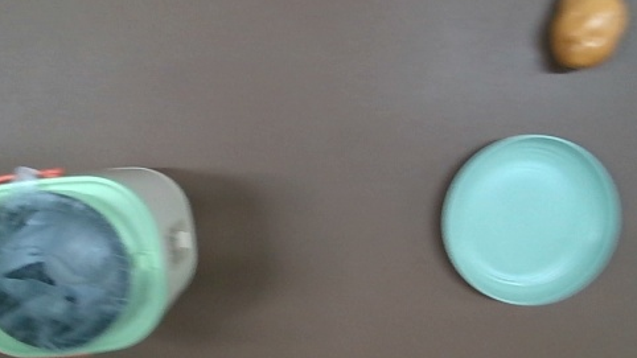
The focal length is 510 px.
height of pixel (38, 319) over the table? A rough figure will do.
approx. 21 cm

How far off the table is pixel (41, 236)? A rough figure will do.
approx. 20 cm

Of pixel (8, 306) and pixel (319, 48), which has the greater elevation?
pixel (8, 306)

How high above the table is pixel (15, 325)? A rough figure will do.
approx. 21 cm

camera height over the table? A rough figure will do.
approx. 60 cm

